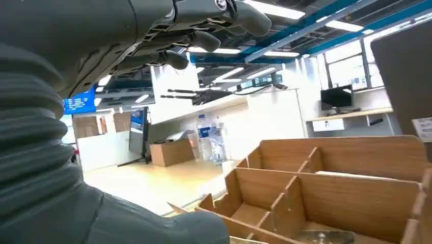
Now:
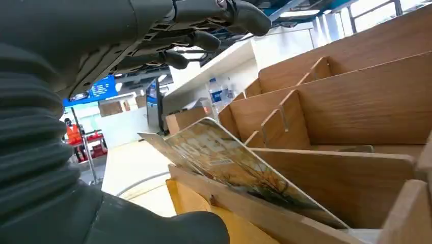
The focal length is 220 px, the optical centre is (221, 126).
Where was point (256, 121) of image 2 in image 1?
[260, 191]
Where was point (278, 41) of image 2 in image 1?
[270, 98]
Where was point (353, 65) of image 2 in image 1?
[340, 159]
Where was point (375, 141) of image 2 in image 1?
[357, 230]
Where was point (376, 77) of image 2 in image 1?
[359, 185]
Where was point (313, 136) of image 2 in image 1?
[307, 214]
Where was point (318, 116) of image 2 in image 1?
[314, 200]
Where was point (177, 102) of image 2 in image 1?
[161, 128]
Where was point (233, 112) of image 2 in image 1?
[237, 176]
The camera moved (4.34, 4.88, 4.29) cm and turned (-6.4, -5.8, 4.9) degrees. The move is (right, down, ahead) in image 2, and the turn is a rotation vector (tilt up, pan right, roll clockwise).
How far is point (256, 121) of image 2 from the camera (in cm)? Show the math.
Same point in image 1: (260, 191)
Lens distortion: small
Without the rotation = (260, 191) rotated by (6.4, 5.8, -4.9) degrees = (287, 162)
Disparity in y = 162 - 121 = 41 px
Pixels from centre = 162 - 126 = 36 px
Depth = (focal length * move down - pixels from centre * move ahead) / disparity = (220 * 4.88 - 36 * 4.29) / 41 = (1073.6 - 154.44) / 41 = 919.16 / 41 = 22.4 cm
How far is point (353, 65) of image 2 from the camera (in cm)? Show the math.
Same point in image 1: (340, 159)
Lens distortion: small
Without the rotation = (340, 159) rotated by (6.4, 5.8, -4.9) degrees = (371, 124)
Disparity in y = 124 - 65 = 59 px
Pixels from centre = 124 - 126 = -2 px
Depth = (focal length * move down - pixels from centre * move ahead) / disparity = (220 * 4.88 - (-2) * 4.29) / 59 = (1073.6 - (-8.58)) / 59 = 1082.18 / 59 = 18.3 cm
